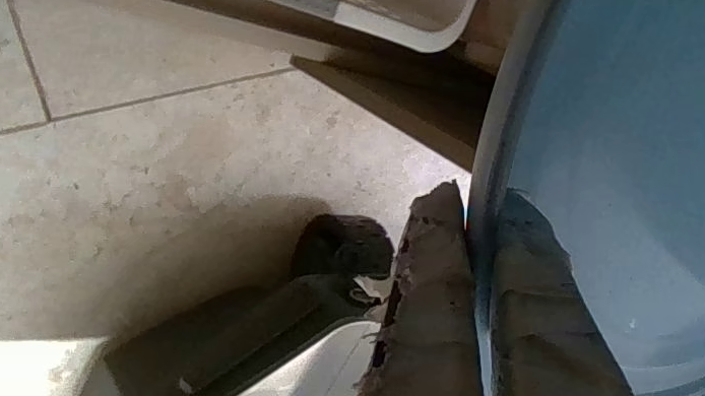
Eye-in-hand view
depth from camera for the point at column 142, row 229
A. 339 mm B. 1268 mm C. 176 mm D. 656 mm
Answer:
D. 656 mm
Say which is more distant from the camera: the point at column 351, row 202 or the point at column 132, row 177.
A. the point at column 132, row 177 B. the point at column 351, row 202
Answer:
B. the point at column 351, row 202
Looking from the camera, how much further away is the point at column 203, row 285 than the point at column 41, row 199?
A. 174 mm B. 109 mm
Answer:
B. 109 mm
How far is the point at column 41, row 199 located from the point at column 203, row 285?
A. 128 mm B. 256 mm C. 91 mm D. 181 mm
Answer:
D. 181 mm
Range to the point at column 103, row 181?
A. 300 mm B. 622 mm C. 432 mm
Answer:
B. 622 mm
Depth of the point at column 28, row 326 from the viewer?
A. 1136 mm B. 638 mm C. 359 mm
Answer:
B. 638 mm
Quick check: how far is the point at column 351, row 202 from the point at column 142, row 229?
A. 229 mm B. 159 mm
Answer:
A. 229 mm
